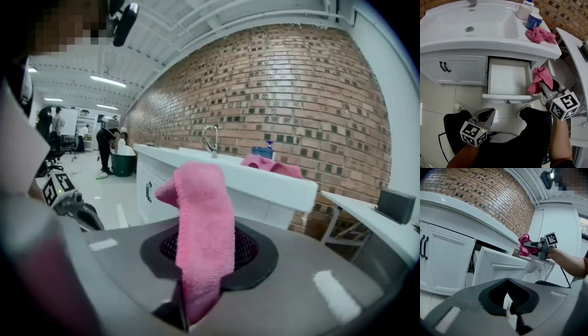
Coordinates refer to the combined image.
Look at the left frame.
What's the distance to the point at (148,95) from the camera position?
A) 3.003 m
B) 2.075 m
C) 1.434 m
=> B)
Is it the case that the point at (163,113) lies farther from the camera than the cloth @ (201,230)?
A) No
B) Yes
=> B)
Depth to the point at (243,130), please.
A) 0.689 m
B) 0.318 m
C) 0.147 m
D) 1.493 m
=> A)
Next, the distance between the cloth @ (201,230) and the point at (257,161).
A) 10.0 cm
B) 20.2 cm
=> B)
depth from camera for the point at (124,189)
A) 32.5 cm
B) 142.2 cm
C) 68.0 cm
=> B)
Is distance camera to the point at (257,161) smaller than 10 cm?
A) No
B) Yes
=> A)
